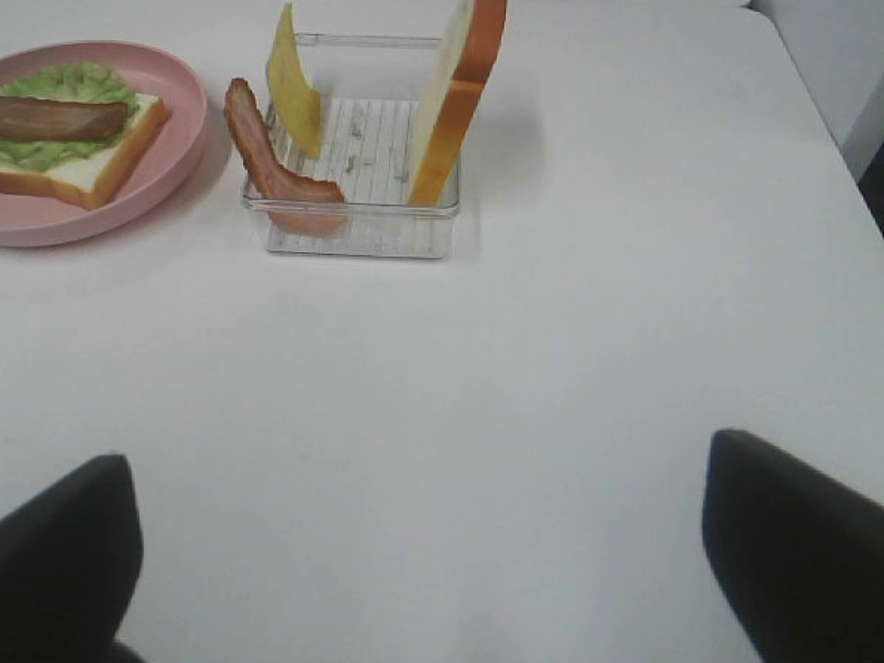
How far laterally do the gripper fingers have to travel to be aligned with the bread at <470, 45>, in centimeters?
right by 4.2 cm
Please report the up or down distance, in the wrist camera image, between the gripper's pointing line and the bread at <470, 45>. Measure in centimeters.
up by 5.7 cm
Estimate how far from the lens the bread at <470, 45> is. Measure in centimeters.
approximately 41.6 cm
